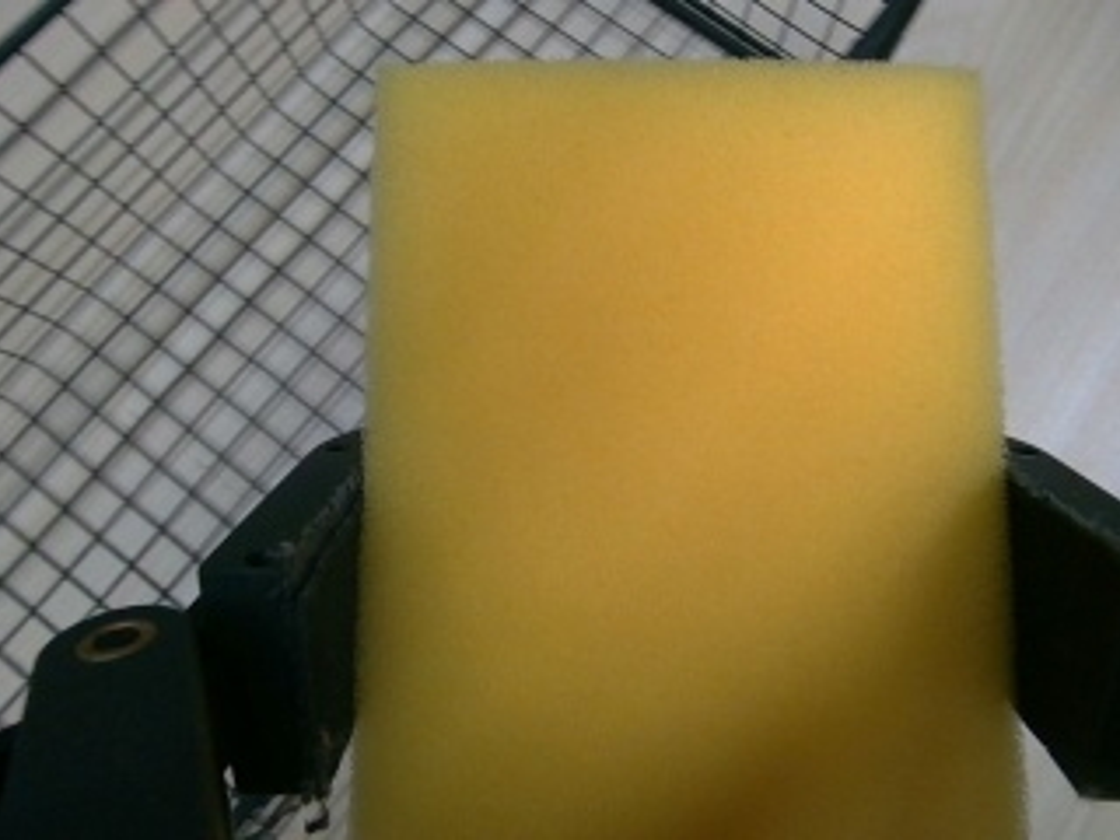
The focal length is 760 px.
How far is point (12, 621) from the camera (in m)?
0.211
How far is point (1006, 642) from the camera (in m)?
0.079
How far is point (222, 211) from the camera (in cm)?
23.3
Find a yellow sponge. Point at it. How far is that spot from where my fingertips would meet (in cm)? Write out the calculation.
Where the fingertips would meet: at (667, 470), depth ≈ 11.4 cm
Yellow sponge: at (687, 645), depth ≈ 7.5 cm
Ahead = object depth - fingertip depth = 7.5 - 11.4 = -3.9 cm
Right of the fingertips ≈ -0.1 cm
Down from the fingertips ≈ 1.5 cm
Total distance = √(ahead² + right² + down²) = √((-3.9)² + (-0.1)² + 1.5²) = 4.2 cm
